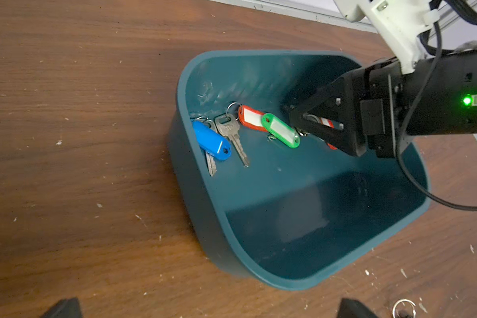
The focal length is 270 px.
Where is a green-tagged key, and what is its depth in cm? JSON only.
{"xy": [273, 125], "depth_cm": 28.0}
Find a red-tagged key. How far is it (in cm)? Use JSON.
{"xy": [249, 115], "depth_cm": 27.5}
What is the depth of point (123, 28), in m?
0.272
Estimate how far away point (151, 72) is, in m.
0.264
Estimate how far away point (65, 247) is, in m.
0.176
